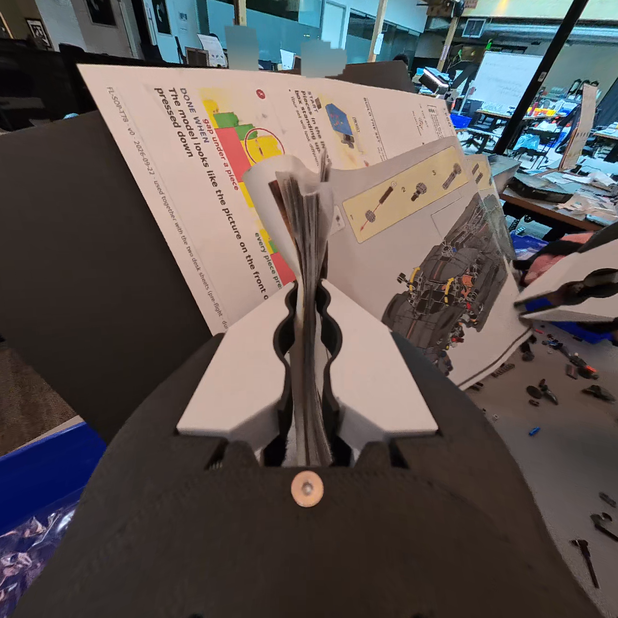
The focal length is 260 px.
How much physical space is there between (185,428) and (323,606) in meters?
0.044

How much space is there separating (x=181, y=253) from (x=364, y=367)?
5.13 inches

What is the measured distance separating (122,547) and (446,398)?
7.5 centimetres

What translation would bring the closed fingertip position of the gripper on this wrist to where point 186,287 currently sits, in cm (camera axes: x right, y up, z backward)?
(-7.4, -0.2, -0.5)

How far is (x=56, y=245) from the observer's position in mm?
131

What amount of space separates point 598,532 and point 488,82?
6312mm

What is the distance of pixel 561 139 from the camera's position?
13.344 feet

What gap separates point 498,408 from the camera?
438 mm

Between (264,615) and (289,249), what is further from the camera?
(289,249)

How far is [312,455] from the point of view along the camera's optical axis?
132 millimetres

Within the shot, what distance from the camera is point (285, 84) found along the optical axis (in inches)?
7.97

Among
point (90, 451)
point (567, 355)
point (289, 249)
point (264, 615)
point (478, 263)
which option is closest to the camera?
point (264, 615)

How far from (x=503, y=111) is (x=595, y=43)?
170.3cm

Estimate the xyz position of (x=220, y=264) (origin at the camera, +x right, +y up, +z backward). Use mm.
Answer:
(-57, 28, -166)

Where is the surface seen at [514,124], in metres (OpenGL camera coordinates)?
(1.007, 0.906, -1.272)

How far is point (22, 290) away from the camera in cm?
12.5

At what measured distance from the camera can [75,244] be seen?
13.5 cm

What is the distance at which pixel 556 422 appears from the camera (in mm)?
430

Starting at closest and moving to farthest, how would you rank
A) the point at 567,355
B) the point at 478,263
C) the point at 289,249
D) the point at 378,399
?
the point at 378,399, the point at 289,249, the point at 478,263, the point at 567,355

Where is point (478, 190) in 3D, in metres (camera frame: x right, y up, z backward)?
(0.193, 0.135, -0.295)

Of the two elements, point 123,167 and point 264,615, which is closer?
point 264,615

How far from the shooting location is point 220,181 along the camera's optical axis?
0.170 meters

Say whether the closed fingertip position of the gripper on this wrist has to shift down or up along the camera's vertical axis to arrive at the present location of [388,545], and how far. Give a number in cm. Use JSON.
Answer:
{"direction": "down", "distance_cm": 5.4}

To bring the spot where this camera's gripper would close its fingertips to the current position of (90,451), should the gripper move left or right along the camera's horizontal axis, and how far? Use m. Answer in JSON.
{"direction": "left", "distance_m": 0.234}

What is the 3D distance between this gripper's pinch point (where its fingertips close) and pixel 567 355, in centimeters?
67.7

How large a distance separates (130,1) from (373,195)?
766.1cm
